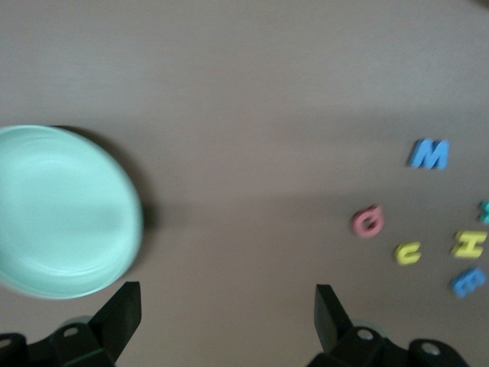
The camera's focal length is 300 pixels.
How far past the fingertips, in the pointing direction, is the mint green plate at 72,217? Answer in mm.
=> 181mm
How far does the TCP still need to travel forward to reach the level of the blue letter at 430,153? Answer in mm.
=> 175mm
Distance and direction, both horizontal and vertical, from the gripper's aim to the mint green plate at 72,217? Answer in mm.
=> left: 194mm; up: 10mm
In this wrist-cam shot, is the blue letter at 430,153 on the left or the right side of the fingers?
=> right
In the wrist image, what vertical offset does the blue letter at 430,153 have from the end effector's pointing axis? Answer in mm.
=> up: 85mm
